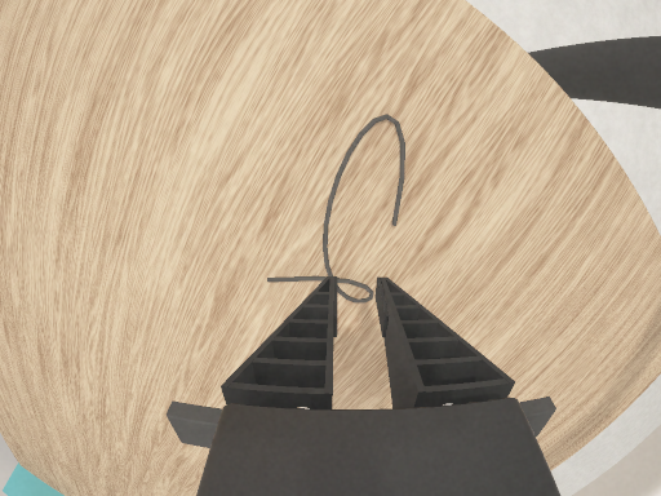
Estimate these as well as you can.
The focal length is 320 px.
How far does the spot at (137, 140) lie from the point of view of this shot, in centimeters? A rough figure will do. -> Close to 19 cm.
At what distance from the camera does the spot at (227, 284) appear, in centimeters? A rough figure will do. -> I'd estimate 24 cm.
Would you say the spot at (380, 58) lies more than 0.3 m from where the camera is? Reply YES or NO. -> NO
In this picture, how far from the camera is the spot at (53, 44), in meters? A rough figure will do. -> 0.15 m or so.
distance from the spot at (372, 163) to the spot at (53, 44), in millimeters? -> Around 271 mm.
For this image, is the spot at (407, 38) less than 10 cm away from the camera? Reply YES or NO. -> NO
